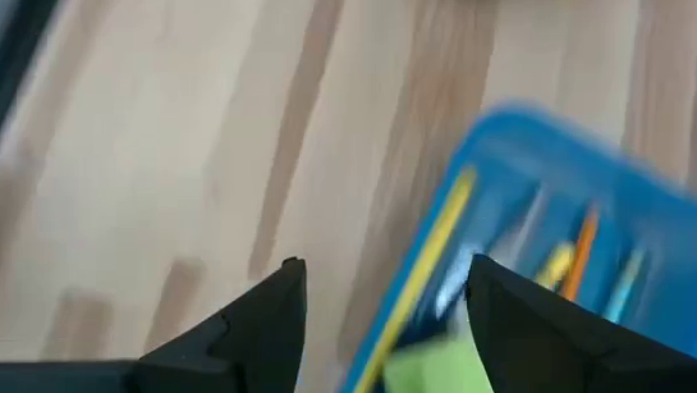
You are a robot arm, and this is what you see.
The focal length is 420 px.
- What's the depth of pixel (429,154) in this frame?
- 0.218 m
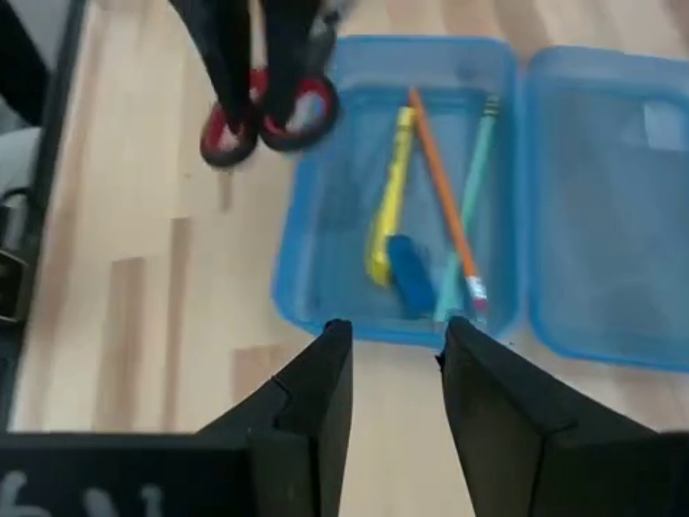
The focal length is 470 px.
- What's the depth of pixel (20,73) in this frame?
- 1.113 m
